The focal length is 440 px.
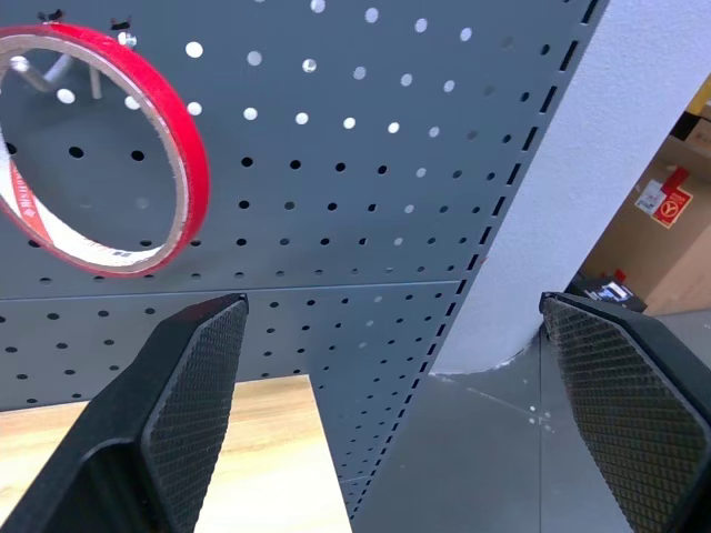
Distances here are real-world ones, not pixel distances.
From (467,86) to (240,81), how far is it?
11.3 cm

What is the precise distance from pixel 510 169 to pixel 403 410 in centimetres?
28.1

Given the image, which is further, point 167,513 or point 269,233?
point 269,233

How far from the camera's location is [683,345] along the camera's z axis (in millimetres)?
71

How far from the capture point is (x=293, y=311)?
29.5 cm

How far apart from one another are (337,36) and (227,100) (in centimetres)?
5.5

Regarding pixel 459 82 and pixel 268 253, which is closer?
pixel 459 82

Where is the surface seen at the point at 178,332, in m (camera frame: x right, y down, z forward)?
(-0.030, 0.012, 0.076)

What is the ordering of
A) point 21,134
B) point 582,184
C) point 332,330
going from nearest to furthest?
point 21,134 < point 332,330 < point 582,184

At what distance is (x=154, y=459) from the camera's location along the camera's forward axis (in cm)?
5.9

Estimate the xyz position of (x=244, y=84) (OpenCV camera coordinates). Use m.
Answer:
(-0.045, -0.078, 0.188)

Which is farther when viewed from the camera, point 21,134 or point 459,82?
point 459,82

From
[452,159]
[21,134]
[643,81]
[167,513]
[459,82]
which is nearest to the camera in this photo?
[167,513]

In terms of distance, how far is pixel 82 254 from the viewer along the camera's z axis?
0.21 meters

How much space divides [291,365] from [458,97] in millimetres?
221

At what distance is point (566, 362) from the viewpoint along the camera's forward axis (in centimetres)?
9.6

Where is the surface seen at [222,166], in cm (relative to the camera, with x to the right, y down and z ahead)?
(-6.1, -4.8, 20.8)

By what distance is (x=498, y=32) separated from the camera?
8.23 inches

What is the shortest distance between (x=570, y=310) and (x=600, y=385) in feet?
0.06

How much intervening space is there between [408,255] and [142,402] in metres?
0.24

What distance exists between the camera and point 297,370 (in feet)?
1.13

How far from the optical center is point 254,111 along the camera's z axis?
19.6 cm

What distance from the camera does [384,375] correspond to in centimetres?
38.9
